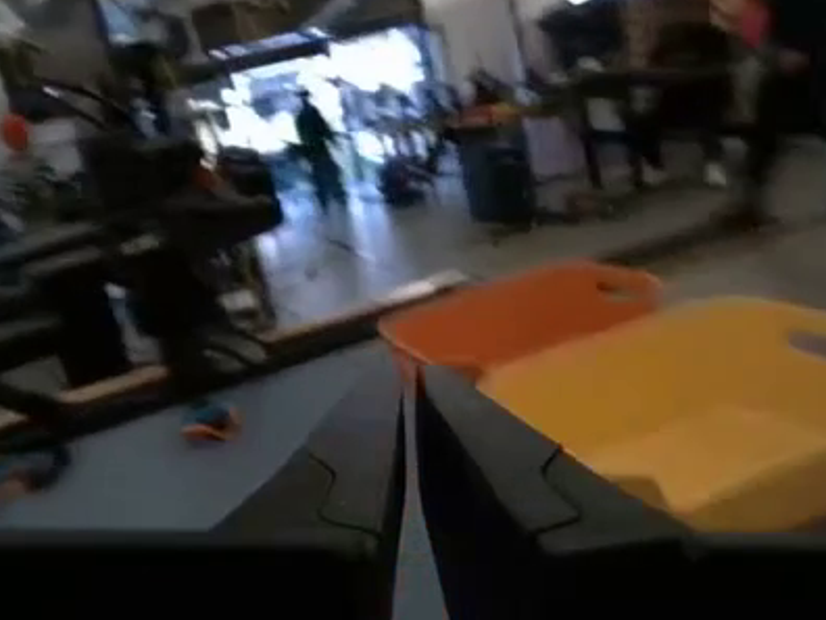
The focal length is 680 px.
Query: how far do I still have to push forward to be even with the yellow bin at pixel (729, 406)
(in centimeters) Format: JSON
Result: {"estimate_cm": 29.7}
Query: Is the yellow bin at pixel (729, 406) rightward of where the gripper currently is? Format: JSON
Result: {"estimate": true}
